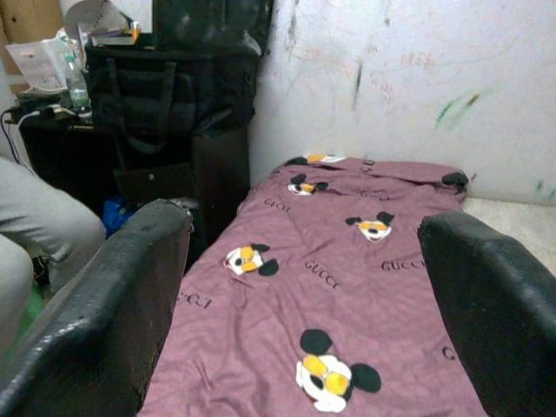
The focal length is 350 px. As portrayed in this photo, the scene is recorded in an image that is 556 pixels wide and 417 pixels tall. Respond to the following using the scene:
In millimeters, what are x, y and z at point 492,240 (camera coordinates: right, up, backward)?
(46, -7, -76)

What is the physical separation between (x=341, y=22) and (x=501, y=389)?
119.9 cm

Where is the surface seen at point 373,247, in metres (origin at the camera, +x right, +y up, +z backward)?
(0.230, -0.098, -0.844)

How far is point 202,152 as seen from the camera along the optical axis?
105.5 cm

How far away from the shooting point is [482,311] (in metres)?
0.074

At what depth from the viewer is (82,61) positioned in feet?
3.966

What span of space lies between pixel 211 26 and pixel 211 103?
1.406 feet

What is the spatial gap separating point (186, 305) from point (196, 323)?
0.188 ft

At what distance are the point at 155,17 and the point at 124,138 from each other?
48.7cm

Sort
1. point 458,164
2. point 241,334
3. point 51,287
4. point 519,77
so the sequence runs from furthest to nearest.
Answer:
1. point 458,164
2. point 519,77
3. point 51,287
4. point 241,334

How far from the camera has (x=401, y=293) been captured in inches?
27.70

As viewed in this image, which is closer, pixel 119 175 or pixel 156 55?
pixel 156 55

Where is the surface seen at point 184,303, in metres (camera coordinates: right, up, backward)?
(-0.181, -0.191, -0.696)

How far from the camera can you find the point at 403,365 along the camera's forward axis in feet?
1.816

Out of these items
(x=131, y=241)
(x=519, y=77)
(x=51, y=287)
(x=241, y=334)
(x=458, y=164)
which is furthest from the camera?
(x=458, y=164)

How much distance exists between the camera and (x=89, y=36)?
3.862ft

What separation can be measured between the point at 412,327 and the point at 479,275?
612mm

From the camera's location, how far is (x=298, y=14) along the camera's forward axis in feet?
3.696

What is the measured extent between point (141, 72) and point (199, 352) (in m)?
0.736

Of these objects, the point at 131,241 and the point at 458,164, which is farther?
the point at 458,164

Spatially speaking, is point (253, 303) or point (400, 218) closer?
point (253, 303)

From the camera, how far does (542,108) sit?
101.4 centimetres

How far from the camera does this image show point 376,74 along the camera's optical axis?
3.679 ft
